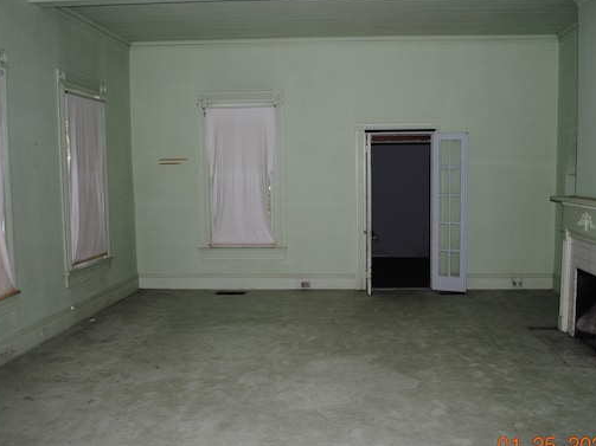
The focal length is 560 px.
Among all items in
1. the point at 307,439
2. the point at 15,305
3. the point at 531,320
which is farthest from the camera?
the point at 531,320

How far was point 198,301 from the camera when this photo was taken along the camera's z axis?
275 inches

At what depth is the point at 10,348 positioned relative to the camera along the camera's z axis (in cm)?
478

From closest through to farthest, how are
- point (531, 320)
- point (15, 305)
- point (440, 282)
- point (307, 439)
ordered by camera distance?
point (307, 439), point (15, 305), point (531, 320), point (440, 282)

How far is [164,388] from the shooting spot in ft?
13.6

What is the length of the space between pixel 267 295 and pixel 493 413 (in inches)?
159

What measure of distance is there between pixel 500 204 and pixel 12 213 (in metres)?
5.76

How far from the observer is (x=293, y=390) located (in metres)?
4.05

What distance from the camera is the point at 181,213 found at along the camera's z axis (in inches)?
302

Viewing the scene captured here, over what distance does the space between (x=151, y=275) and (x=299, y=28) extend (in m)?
3.82

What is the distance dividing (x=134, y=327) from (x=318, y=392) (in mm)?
2589

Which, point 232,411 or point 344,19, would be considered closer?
point 232,411

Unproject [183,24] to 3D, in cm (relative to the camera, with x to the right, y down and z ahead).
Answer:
(-135, -234, 660)

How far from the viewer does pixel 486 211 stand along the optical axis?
7.41 metres

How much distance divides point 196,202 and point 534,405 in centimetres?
512

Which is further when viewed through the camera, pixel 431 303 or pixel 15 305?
pixel 431 303

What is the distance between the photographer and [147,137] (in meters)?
7.62

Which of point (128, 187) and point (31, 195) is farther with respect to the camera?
point (128, 187)

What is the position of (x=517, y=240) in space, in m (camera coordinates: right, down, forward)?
(2.94, 0.24, 7.39)

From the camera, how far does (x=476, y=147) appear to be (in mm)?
7353

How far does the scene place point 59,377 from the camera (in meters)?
4.38

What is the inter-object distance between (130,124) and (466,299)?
497cm

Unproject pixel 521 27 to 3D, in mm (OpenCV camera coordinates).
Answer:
(2738, -2389, 6777)
